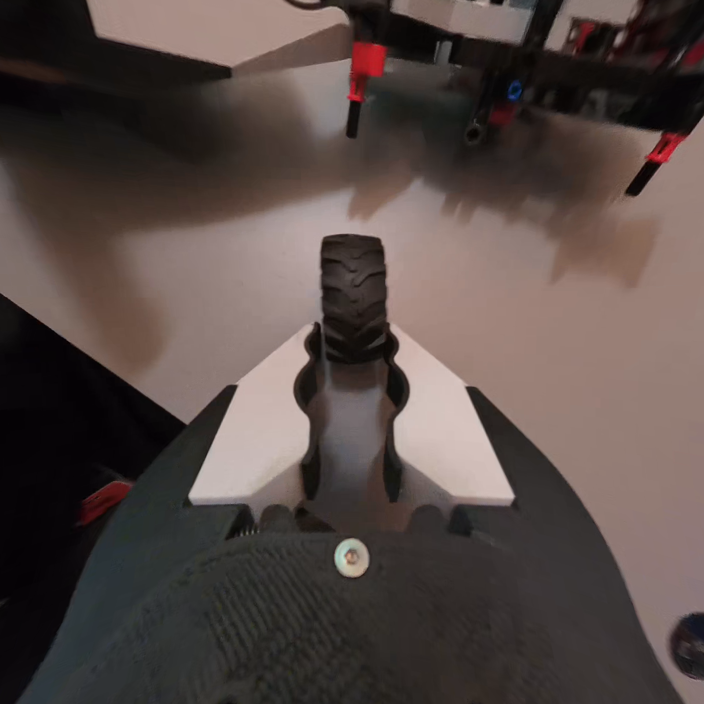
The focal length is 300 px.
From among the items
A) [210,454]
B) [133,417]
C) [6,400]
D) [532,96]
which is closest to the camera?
[210,454]

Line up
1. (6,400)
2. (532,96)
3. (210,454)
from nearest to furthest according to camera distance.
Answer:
1. (210,454)
2. (532,96)
3. (6,400)

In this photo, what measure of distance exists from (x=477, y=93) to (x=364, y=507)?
0.203 metres

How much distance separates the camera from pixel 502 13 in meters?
0.104

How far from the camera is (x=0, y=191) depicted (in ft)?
0.515

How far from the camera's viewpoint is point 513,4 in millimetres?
109

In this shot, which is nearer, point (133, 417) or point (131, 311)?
point (131, 311)

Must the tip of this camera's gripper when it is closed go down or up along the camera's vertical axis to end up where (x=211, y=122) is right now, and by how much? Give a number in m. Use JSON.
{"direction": "up", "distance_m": 0.111}

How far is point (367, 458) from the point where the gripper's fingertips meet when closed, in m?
0.073

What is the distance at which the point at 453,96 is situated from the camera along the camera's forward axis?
166 mm

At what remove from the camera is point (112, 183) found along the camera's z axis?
0.159m

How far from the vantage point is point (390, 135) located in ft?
0.540

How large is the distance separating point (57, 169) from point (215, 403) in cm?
17.9

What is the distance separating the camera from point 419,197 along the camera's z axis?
164 millimetres

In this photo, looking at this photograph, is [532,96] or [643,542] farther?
[643,542]

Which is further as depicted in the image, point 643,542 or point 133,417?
point 133,417

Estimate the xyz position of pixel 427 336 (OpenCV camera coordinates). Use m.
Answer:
(0.041, -0.008, 0.163)

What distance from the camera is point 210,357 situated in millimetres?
159

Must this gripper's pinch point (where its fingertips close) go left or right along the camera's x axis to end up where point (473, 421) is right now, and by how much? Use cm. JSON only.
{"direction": "right", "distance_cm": 3.3}

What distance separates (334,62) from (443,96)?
0.209ft

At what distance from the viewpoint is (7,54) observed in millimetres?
95

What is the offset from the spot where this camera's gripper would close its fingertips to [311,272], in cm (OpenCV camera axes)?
(-2.2, -2.9, 0.9)

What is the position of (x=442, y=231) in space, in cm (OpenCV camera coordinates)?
(5.0, -6.7, 16.4)

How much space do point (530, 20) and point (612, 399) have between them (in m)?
0.174

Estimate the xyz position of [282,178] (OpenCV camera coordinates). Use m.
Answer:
(-0.038, -0.096, 0.162)

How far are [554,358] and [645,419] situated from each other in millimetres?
61

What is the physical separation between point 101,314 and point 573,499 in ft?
0.691
